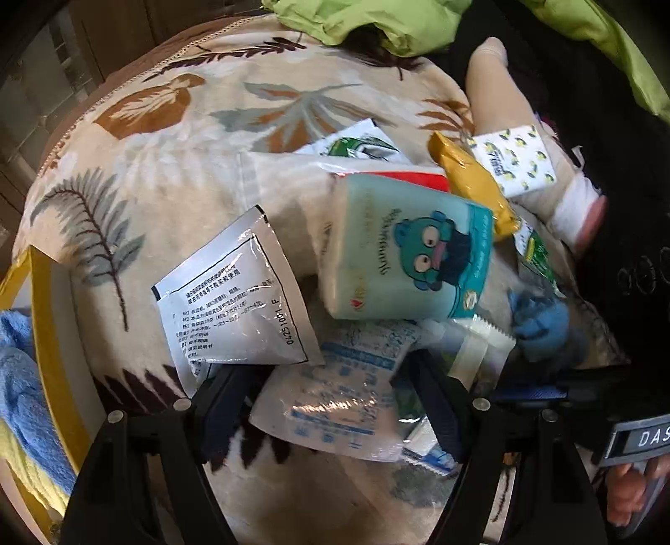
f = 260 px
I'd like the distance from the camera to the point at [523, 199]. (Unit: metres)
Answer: The point at [523, 199] sits about 0.184 m away.
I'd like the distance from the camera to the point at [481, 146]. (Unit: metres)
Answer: The point at [481, 146] sits about 0.155 m away.
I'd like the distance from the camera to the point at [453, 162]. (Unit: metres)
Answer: The point at [453, 162] sits about 0.121 m away.
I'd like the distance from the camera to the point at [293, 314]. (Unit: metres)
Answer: The point at [293, 314] sits about 0.096 m away.
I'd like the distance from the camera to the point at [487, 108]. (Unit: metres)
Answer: The point at [487, 108] sits about 0.179 m away.
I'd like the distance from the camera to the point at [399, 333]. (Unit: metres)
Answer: The point at [399, 333] sits about 0.110 m away.
